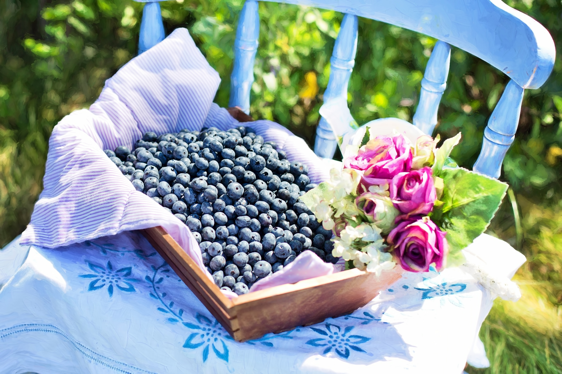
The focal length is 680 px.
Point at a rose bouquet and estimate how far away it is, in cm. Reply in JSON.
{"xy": [404, 204], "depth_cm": 68.4}
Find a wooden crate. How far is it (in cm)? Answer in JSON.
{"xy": [274, 298], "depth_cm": 64.4}
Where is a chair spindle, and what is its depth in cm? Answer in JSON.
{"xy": [337, 81], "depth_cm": 96.9}
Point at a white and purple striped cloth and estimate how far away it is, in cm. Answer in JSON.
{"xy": [125, 120], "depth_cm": 88.6}
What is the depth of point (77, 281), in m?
0.722
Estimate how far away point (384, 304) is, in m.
0.759
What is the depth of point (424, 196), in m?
0.680
